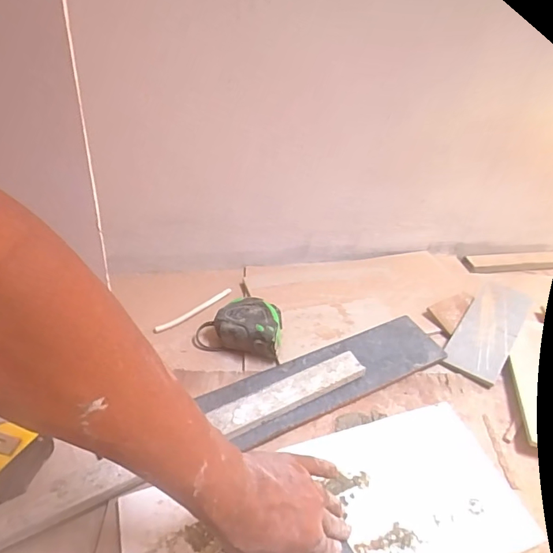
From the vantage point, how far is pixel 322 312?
66.8 centimetres

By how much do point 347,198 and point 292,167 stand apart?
0.113 metres

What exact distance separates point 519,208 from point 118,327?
29.61 inches

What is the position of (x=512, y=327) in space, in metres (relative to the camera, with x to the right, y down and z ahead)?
(0.342, 0.074, 0.637)

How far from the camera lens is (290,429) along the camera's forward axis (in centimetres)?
51.9

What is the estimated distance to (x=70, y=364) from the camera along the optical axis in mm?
218

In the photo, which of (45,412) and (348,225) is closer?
(45,412)

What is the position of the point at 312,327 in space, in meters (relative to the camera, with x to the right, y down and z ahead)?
(0.053, 0.075, 0.646)

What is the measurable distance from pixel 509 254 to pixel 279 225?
47.1 cm

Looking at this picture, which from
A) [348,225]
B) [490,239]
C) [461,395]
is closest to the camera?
[461,395]

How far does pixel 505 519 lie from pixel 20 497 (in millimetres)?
485

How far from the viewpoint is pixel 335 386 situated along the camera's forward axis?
0.545 meters

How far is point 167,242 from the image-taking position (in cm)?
71.1

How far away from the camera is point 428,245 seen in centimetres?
82.5

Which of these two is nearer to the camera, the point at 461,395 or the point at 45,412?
the point at 45,412

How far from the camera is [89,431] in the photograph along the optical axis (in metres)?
0.241

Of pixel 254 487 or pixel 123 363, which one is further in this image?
pixel 254 487

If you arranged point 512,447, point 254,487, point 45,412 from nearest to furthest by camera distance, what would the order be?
point 45,412, point 254,487, point 512,447

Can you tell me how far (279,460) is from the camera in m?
0.372

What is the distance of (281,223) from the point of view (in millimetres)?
723

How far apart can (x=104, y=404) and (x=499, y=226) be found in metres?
0.768

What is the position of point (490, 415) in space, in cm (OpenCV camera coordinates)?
(27.0, 17.5, 55.4)

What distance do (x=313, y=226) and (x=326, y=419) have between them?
331 mm
